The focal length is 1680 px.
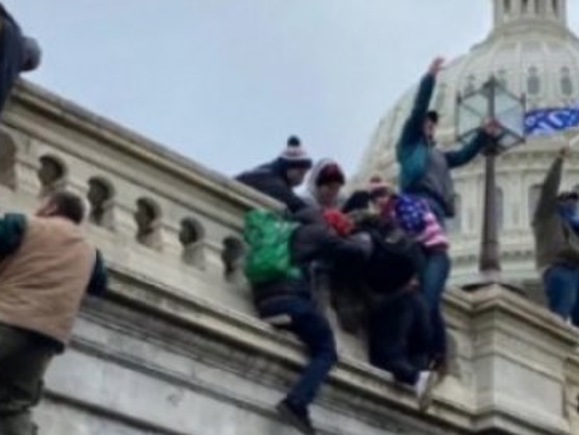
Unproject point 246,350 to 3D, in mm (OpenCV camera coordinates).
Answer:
(-306, 945, 11974)

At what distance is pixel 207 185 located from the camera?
12.6 metres

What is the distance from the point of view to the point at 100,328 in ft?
36.5

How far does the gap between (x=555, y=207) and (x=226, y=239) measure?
5.30 metres

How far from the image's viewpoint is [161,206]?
40.4 feet

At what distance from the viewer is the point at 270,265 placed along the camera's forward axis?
40.9 ft

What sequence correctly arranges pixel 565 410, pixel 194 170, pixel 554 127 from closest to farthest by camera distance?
pixel 194 170
pixel 565 410
pixel 554 127

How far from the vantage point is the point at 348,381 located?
12.5m

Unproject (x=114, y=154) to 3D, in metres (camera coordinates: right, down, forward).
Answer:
(-1.23, -0.44, 12.09)

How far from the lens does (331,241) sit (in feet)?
41.4

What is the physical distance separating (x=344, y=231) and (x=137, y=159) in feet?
5.63

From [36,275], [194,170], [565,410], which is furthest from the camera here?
[565,410]

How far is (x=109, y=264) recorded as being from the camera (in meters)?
11.2

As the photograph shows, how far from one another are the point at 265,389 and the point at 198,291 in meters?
0.86

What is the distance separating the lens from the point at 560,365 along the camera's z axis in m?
14.6

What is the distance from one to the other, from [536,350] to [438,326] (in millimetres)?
1397

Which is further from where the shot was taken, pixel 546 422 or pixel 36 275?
pixel 546 422

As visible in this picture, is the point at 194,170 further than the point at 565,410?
No

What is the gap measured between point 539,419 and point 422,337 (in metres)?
1.50

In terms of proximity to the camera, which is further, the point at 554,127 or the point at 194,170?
the point at 554,127

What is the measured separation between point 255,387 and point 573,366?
425 cm

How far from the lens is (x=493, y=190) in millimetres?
15636

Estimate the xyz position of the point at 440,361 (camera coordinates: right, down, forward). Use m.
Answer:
(1.21, 1.16, 13.43)
